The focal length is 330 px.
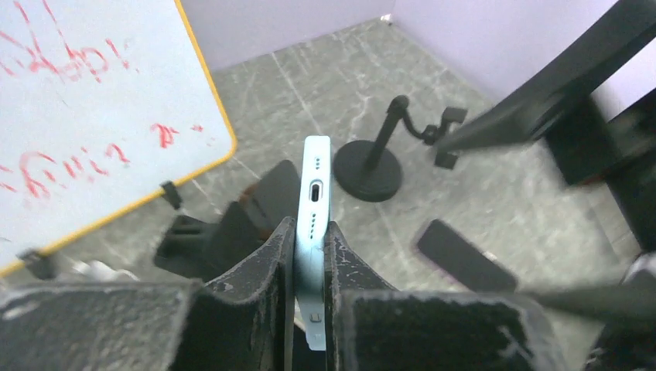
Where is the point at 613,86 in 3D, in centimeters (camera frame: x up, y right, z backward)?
(18.3, 51.5, -59.5)

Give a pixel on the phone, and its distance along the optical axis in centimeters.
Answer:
(316, 193), 13.5 centimeters

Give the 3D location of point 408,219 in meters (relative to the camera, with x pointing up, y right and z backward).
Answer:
(-0.048, 0.121, -0.499)

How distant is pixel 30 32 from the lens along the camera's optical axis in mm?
313

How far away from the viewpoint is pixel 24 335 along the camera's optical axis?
0.03 m

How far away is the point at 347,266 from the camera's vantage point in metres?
0.09

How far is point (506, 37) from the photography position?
2.245ft

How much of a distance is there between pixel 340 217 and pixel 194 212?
0.20 m

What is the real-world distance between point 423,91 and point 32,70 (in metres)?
0.61

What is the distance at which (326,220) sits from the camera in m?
0.12

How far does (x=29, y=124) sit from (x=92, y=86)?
6.8 centimetres

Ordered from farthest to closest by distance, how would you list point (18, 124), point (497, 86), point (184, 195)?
point (497, 86) → point (184, 195) → point (18, 124)

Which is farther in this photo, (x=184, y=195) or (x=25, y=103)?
(x=184, y=195)

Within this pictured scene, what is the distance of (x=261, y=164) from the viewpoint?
50.3 centimetres

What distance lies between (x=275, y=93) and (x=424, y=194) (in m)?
0.31

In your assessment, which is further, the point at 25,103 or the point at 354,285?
the point at 25,103

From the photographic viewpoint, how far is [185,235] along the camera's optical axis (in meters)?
0.37

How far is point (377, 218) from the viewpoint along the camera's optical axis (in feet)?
1.61
